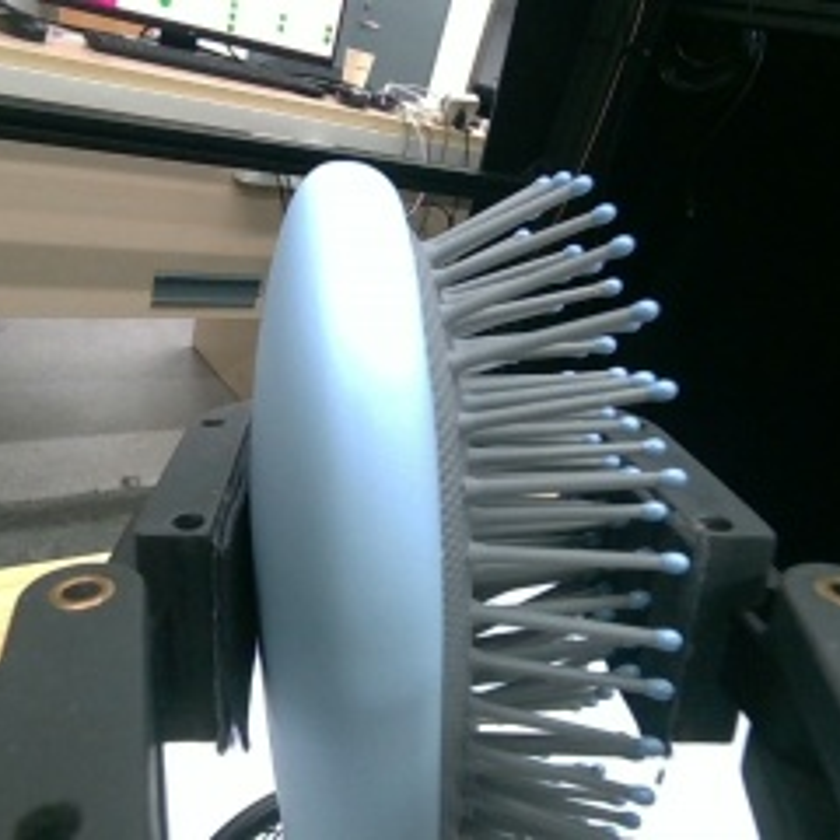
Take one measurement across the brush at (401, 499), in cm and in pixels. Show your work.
Actual size ≈ 4.5 cm
Edge pixels: (254, 502), (653, 495)
Size in the image = sqrt((653 - 254)^2 + (502 - 495)^2) = 399 px
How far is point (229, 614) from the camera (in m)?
0.081
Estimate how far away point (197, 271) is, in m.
1.386
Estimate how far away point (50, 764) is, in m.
0.052
